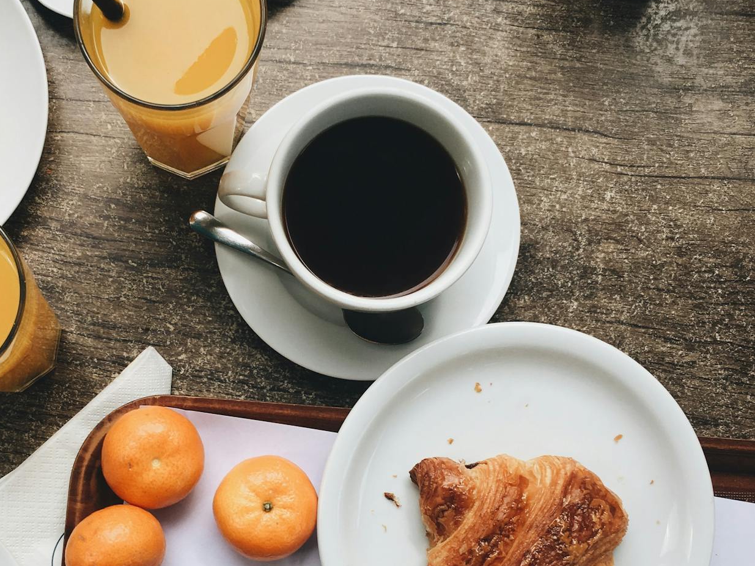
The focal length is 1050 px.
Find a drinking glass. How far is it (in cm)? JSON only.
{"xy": [184, 120], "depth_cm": 47.6}
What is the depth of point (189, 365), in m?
0.543
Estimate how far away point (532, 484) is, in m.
0.493
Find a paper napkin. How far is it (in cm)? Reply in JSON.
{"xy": [47, 489], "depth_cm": 52.7}
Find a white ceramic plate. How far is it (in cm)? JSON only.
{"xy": [523, 424], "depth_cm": 52.0}
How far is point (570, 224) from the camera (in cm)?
54.7
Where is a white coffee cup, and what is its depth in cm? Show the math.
Pixel: (354, 109)
Edges: (224, 202), (486, 169)
Apparent size = √((486 - 224)² + (202 - 169)²) = 264 px
Real size ≈ 11.9 cm
Distance from the camera = focal length × real size / apparent size = 1050 × 11.9 / 264 = 47.3 cm
